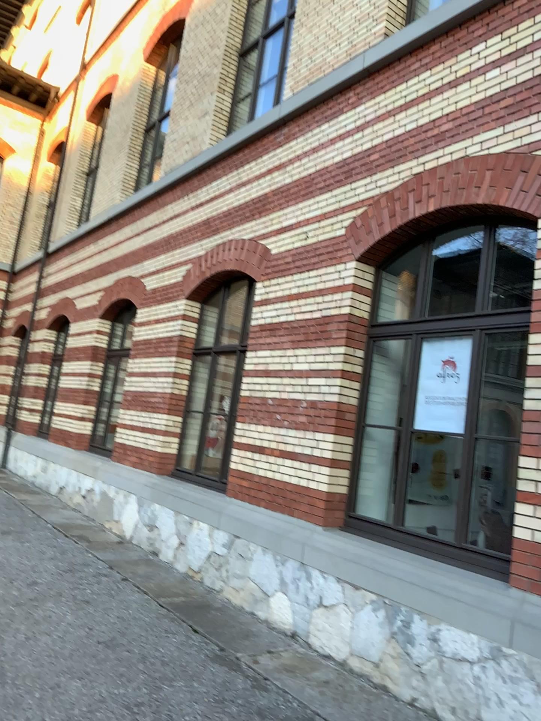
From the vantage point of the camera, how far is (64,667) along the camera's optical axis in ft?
12.1

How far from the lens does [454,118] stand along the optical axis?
4621 mm

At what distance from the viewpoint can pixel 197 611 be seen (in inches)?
196

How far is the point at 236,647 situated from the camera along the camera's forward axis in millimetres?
4320

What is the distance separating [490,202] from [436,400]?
4.98 feet

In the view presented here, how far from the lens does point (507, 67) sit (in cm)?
427

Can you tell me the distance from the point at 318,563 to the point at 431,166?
10.7ft

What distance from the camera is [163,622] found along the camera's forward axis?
185 inches

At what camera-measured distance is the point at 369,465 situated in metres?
4.96

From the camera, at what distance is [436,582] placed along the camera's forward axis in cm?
387

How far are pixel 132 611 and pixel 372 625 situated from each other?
1.95 m

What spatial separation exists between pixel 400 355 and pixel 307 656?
7.82 ft

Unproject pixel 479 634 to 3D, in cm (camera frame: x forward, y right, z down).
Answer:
(356, 125, 167)

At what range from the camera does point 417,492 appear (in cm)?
469

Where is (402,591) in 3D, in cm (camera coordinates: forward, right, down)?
(405, 90, 162)

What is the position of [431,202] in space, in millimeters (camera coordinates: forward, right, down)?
(4668, 1263, -1172)

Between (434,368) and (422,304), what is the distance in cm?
57
